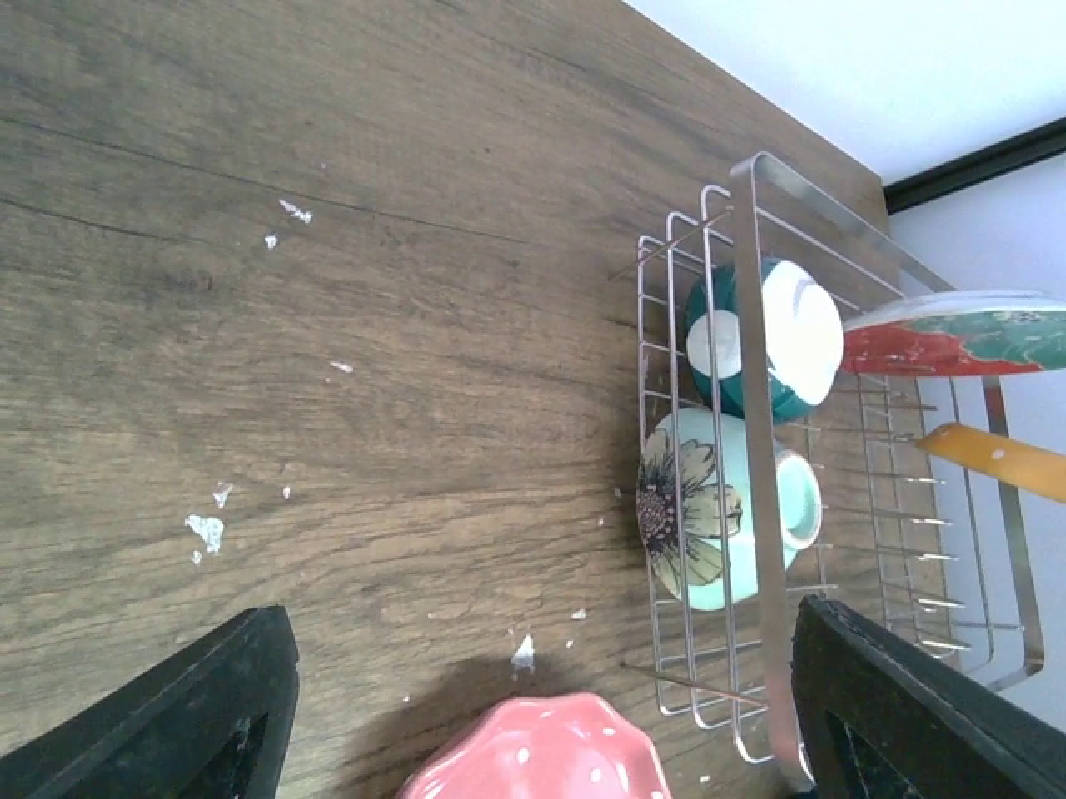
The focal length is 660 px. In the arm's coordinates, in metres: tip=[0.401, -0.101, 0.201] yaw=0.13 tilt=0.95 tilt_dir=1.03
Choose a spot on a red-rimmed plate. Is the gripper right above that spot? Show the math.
Red-rimmed plate: at (563, 748)
Going straight down, the gripper lands at: (197, 605)
Error right in the image ≈ 0.172 m
Error up in the image ≈ -0.074 m
Image right, in the arm's axes = (cos(yaw), sin(yaw)) = (cos(0.13), sin(0.13)) = (0.992, 0.130)
Image up, in the arm's axes = (-sin(yaw), cos(yaw)) = (-0.130, 0.992)
Move = error right × image right + error up × image up = 0.172 × (0.992, 0.130) + (-0.074) × (-0.130, 0.992) = (0.180, -0.051) m
New position = tip + move = (0.401, -0.101) + (0.180, -0.051) = (0.581, -0.152) m
Distance to move = √(0.180² + (-0.051)²) = 0.187 m
Lined up (within 0.02 m)? 0.187 ≥ 0.02, so no
